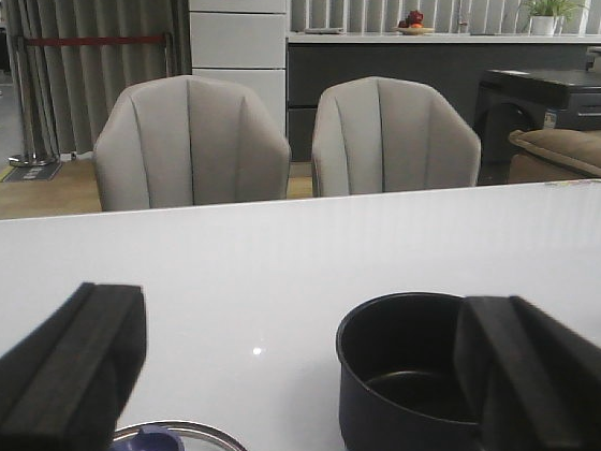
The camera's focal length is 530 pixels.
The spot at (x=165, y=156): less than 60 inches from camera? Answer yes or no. Yes
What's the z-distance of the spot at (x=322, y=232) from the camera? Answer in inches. 32.9 inches
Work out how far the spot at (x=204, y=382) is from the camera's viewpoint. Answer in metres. 0.510 metres
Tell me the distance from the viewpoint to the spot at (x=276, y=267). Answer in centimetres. 72.6 centimetres
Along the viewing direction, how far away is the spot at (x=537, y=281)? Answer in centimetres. 70.2 centimetres
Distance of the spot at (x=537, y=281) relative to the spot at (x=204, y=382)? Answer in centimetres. 45.1 centimetres
